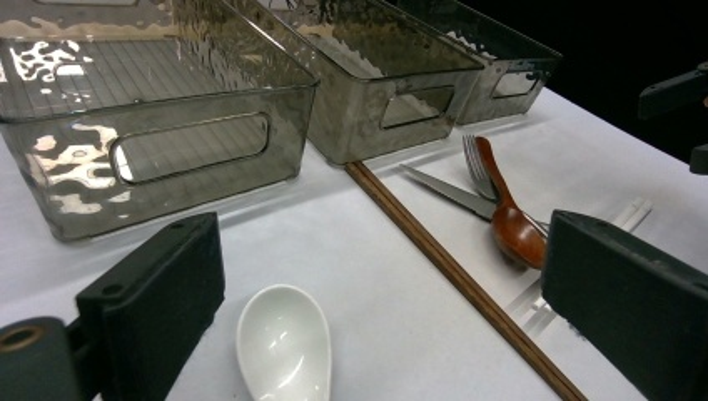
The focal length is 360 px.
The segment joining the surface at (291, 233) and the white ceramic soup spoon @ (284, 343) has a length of 7.6 centimetres.
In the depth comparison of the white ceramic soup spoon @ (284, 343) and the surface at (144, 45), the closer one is the white ceramic soup spoon @ (284, 343).
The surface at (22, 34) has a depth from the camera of 31.6 centimetres.
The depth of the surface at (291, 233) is 23.1 centimetres.
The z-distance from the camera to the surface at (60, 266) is 17.8 centimetres.
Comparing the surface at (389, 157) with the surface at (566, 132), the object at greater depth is the surface at (566, 132).
